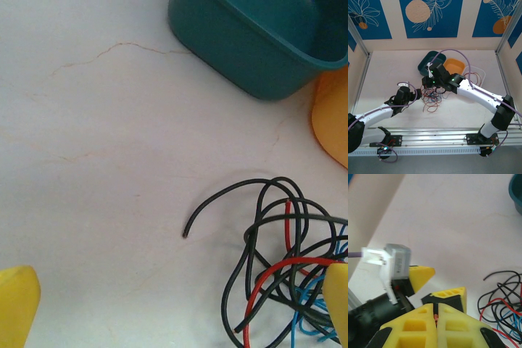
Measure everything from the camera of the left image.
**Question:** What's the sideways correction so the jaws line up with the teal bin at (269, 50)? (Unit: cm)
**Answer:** right 6.7 centimetres

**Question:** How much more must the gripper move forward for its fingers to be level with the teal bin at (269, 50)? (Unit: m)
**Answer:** 0.159 metres

